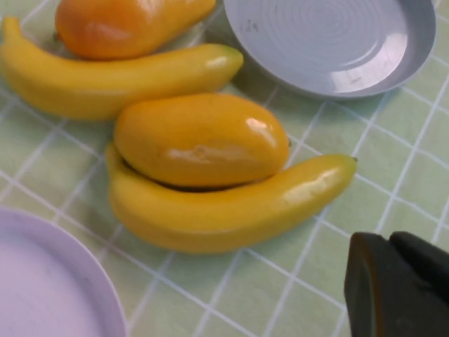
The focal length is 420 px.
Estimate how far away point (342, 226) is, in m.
0.31
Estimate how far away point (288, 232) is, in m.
0.30
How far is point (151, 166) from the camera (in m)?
0.27
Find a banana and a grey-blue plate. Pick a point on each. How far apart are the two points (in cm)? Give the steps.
Banana: at (208, 222), depth ≈ 25.8 cm
Grey-blue plate: at (335, 49), depth ≈ 35.7 cm
Difference in the image plane ≈ 17.0 cm
Depth difference = 35.7 − 25.8 = 9.9 cm
Total distance = √(difference in the image plane² + depth difference²) = √(17.0² + 9.9²) = 19.7 cm
